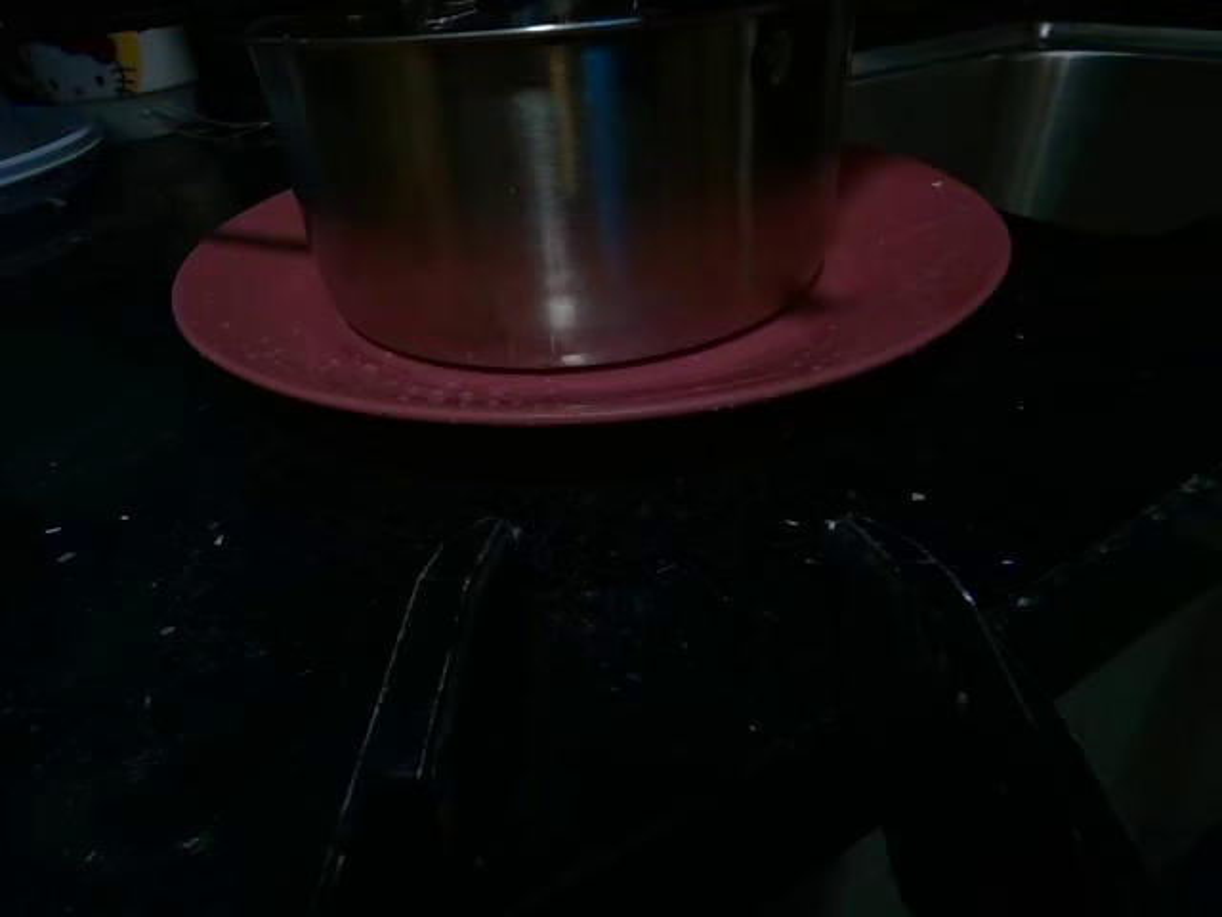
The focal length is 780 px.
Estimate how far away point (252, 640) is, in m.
0.131
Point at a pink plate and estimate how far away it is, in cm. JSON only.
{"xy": [919, 253], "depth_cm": 18.2}
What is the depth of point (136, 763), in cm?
11.2
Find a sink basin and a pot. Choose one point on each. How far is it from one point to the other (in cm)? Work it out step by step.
Sink basin: at (1079, 125), depth ≈ 61.4 cm
Pot: at (554, 191), depth ≈ 16.6 cm
Offset in the image plane ≈ 43.9 cm
Depth offset = 61.4 - 16.6 = 44.8 cm
Distance = √(offset in the image plane² + depth offset²) = √(43.9² + 44.8²) = 62.7 cm
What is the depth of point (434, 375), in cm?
15.9
